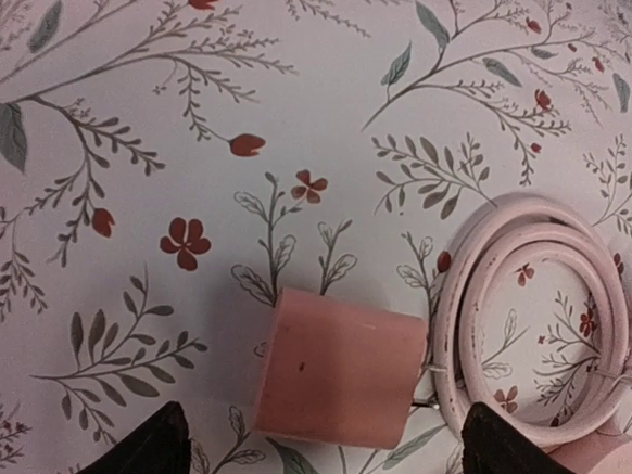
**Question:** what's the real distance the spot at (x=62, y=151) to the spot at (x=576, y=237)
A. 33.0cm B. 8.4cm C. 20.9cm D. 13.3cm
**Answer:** C

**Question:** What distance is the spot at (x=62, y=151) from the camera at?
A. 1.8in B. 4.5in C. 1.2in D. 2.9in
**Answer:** B

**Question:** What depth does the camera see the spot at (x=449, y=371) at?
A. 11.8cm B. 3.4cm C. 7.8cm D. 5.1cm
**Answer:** A

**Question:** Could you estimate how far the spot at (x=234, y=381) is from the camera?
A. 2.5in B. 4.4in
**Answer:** B

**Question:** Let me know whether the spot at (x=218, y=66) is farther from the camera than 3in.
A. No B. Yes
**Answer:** B

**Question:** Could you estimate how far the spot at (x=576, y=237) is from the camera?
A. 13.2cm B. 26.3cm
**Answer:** A

